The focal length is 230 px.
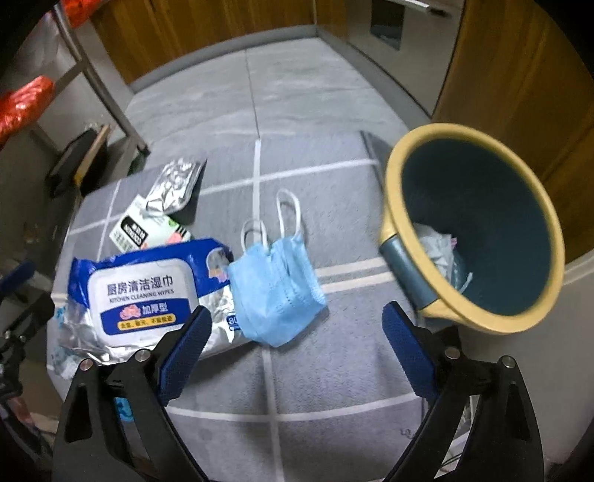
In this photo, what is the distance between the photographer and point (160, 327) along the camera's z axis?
0.475 ft

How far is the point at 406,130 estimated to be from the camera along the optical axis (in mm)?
575

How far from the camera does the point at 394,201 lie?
0.19 meters

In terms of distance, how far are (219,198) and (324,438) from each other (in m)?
0.27

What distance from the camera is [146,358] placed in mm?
62

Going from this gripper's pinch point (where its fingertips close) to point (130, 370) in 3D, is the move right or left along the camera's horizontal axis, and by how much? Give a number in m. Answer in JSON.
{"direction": "left", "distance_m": 0.059}

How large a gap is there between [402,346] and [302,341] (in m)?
0.11

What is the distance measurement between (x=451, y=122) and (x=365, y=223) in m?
0.41

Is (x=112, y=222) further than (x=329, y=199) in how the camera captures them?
Yes

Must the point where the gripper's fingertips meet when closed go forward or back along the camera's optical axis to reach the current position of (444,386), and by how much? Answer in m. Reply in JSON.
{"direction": "back", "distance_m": 0.079}

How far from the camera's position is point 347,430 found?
14.5 centimetres

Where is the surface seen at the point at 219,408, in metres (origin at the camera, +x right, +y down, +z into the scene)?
(-0.073, 0.151, 0.162)

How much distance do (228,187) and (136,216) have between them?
12.6cm

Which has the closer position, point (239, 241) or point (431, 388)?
point (431, 388)

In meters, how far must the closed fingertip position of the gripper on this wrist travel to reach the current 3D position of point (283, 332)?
0.04

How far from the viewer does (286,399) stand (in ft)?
0.54

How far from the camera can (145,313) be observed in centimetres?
14.2

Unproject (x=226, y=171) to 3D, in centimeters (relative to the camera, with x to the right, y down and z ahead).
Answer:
(-8.8, -9.0, 26.2)

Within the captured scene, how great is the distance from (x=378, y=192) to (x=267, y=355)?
0.634 feet

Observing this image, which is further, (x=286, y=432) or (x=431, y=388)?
(x=286, y=432)

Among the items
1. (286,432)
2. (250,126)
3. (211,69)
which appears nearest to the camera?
(286,432)

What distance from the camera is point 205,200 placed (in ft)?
0.82

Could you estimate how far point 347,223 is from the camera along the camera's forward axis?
0.714 ft

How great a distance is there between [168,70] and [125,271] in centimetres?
149.0

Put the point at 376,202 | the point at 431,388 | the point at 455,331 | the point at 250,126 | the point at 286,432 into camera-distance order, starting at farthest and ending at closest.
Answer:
1. the point at 250,126
2. the point at 455,331
3. the point at 376,202
4. the point at 286,432
5. the point at 431,388

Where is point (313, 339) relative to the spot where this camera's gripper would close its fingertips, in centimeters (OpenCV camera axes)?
(1.2, 4.4, 5.3)

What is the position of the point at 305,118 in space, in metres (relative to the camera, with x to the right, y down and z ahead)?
(0.024, -0.384, 0.620)
